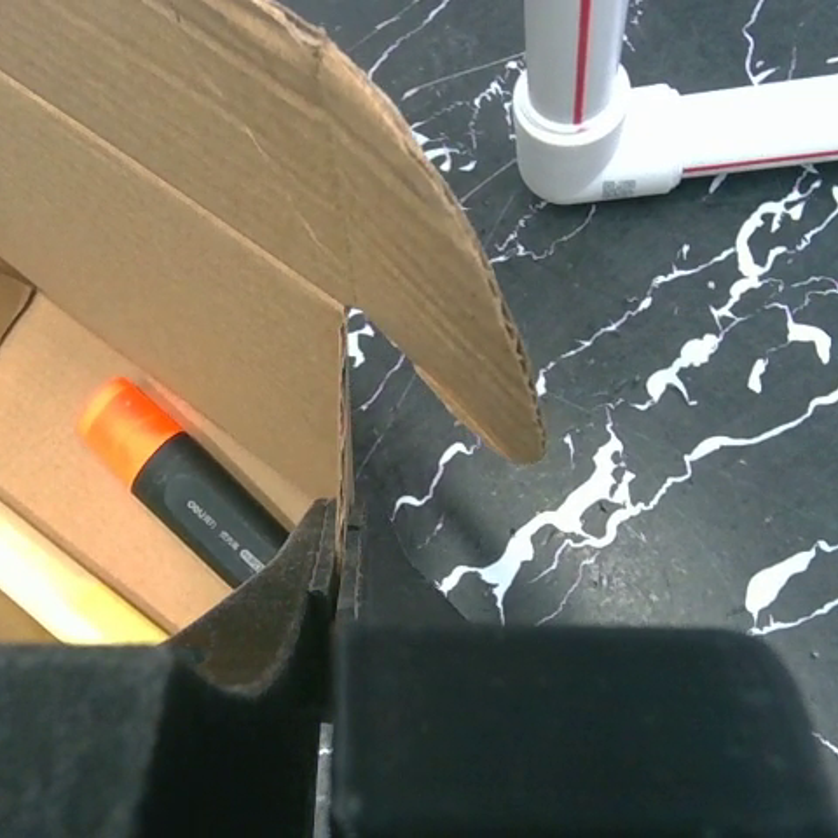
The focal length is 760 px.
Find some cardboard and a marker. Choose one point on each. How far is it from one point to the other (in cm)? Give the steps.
Cardboard: at (180, 175), depth ≈ 11.8 cm
Marker: at (164, 467), depth ≈ 24.7 cm
Difference across the image ≈ 6.6 cm
Depth difference = 24.7 − 11.8 = 12.9 cm
Straight-line distance = √(difference across the image² + depth difference²) = √(6.6² + 12.9²) = 14.5 cm
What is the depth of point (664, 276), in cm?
25.2
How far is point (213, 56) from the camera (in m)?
0.09
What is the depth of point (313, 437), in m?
0.17
